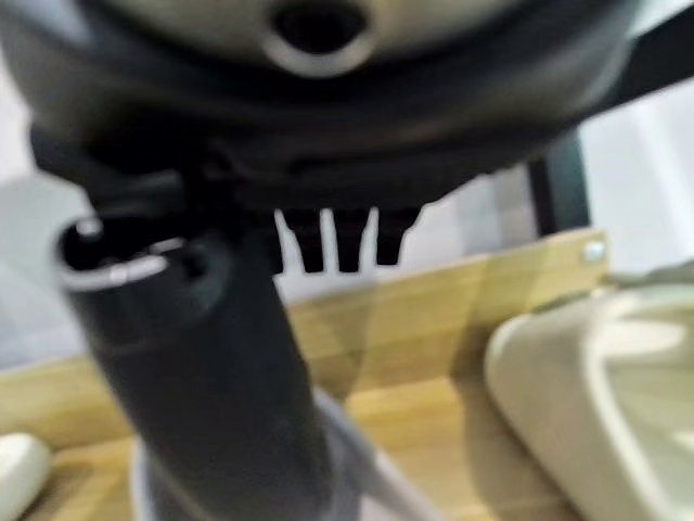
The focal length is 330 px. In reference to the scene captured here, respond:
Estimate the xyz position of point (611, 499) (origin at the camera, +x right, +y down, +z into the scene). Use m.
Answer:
(0.076, 0.066, 0.093)

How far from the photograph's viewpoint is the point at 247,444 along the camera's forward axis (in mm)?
76

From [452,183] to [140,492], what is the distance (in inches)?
6.67

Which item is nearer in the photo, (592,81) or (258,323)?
(592,81)

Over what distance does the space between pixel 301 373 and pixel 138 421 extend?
3.8 cm

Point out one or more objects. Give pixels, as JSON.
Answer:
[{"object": "cream slipper", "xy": [607, 380]}]

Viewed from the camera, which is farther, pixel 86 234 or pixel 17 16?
pixel 86 234

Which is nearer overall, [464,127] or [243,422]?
[464,127]

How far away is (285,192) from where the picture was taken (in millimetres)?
65

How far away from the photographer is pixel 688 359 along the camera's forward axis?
0.421ft

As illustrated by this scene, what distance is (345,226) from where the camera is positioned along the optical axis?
4.54 inches

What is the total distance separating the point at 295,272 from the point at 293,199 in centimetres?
18.5

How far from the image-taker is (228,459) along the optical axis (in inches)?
2.98

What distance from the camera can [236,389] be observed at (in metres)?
0.07

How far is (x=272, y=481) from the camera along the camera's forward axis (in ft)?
0.28

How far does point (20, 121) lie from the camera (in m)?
0.21

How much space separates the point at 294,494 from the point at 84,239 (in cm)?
8.3

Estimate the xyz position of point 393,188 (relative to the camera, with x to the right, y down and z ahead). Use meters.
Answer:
(0.009, -0.017, 0.066)
